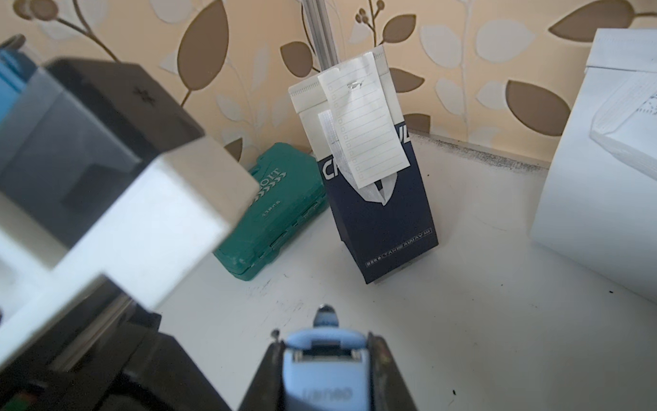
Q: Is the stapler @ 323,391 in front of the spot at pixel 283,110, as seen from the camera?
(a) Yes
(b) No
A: a
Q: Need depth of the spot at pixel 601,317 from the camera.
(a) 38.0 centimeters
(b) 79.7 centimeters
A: a
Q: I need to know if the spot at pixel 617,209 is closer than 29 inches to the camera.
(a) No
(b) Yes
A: b
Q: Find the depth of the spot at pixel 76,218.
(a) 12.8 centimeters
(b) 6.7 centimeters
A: b
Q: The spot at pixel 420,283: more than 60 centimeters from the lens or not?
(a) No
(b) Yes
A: a
